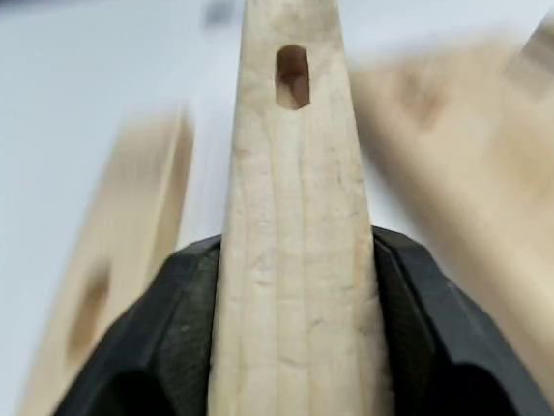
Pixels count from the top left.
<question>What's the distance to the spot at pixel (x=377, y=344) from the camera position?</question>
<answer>2.5 in</answer>
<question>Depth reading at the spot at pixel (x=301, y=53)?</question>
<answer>4.4 in</answer>
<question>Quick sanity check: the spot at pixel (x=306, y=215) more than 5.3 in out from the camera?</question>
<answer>No</answer>
